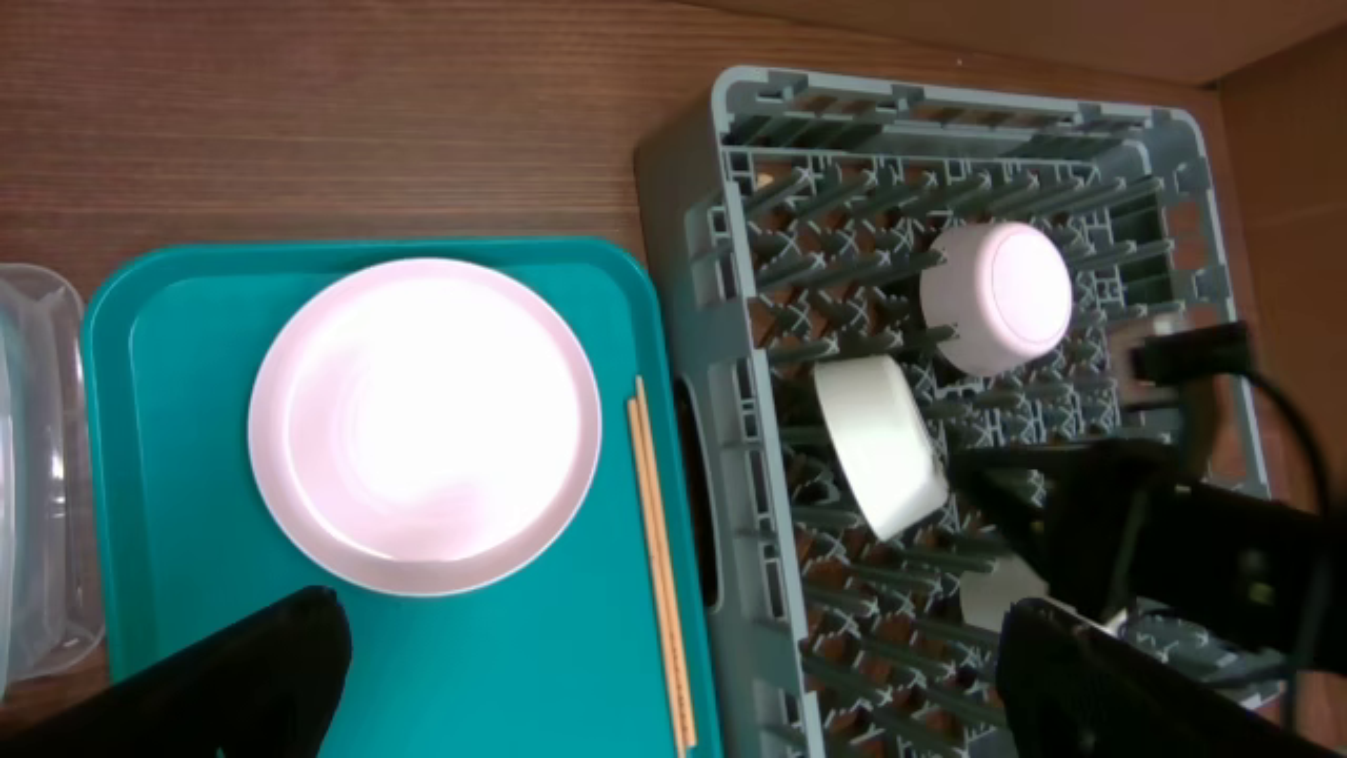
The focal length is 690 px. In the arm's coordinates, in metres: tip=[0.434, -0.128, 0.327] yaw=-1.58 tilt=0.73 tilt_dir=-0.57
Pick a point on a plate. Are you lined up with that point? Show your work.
Plate: at (424, 409)
Spot straight below the gripper: (423, 511)
Offset right in the picture ≈ -0.004 m
Offset up in the picture ≈ 0.057 m
Picture right, in the arm's axes = (cos(yaw), sin(yaw)) = (cos(-1.58), sin(-1.58)) = (-0.009, -1.000)
Picture up, in the arm's axes = (-sin(yaw), cos(yaw)) = (1.000, -0.009)
Move = offset right × picture right + offset up × picture up = -0.004 × (-0.009, -1.000) + 0.057 × (1.000, -0.009) = (0.057, 0.003) m
New position = tip + move = (0.434, -0.128) + (0.057, 0.003) = (0.491, -0.125) m
Length of the move = √(0.057² + 0.003²) = 0.057 m
Lined up (within 0.02 m)? 0.057 ≥ 0.02, so no
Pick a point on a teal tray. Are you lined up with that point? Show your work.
Teal tray: at (512, 670)
Spot straight below the gripper: (423, 511)
Offset right in the picture ≈ 0.055 m
Offset up in the picture ≈ -0.092 m
Picture right, in the arm's axes = (cos(yaw), sin(yaw)) = (cos(-1.58), sin(-1.58)) = (-0.009, -1.000)
Picture up, in the arm's axes = (-sin(yaw), cos(yaw)) = (1.000, -0.009)
Move = offset right × picture right + offset up × picture up = 0.055 × (-0.009, -1.000) + (-0.092) × (1.000, -0.009) = (-0.092, -0.054) m
New position = tip + move = (0.434, -0.128) + (-0.092, -0.054) = (0.342, -0.182) m
Length of the move = √((-0.092)² + (-0.054)²) = 0.107 m
Lined up (within 0.02 m)? 0.107 ≥ 0.02, so no
